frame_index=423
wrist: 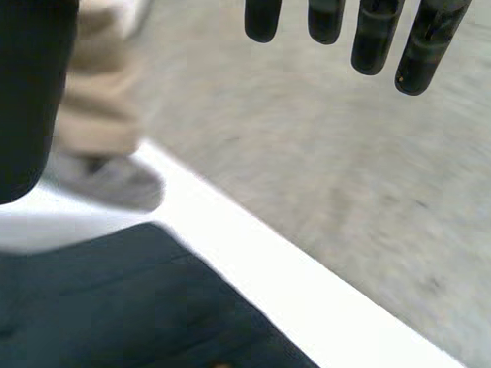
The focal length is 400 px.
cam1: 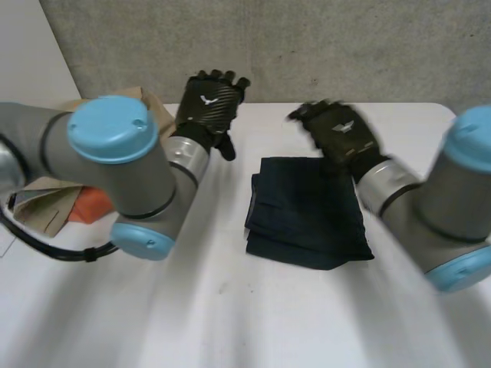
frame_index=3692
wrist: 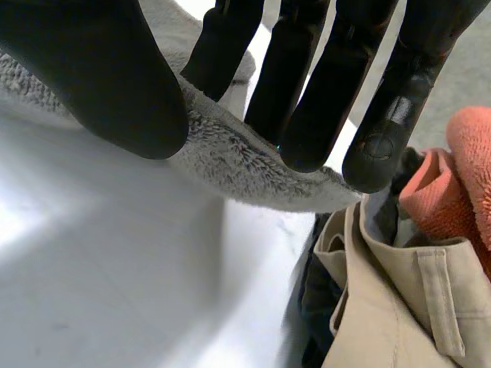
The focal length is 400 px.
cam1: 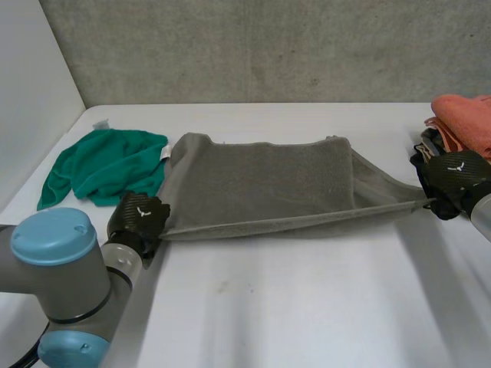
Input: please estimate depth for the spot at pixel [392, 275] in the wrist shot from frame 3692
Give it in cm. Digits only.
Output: 21.9
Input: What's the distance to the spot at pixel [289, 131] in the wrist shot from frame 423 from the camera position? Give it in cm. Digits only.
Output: 69.7
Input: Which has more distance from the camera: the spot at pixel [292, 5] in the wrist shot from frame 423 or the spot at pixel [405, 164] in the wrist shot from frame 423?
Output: spot at pixel [292, 5] in the wrist shot from frame 423
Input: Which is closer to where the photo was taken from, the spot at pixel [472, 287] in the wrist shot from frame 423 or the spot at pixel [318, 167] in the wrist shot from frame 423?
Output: spot at pixel [472, 287] in the wrist shot from frame 423
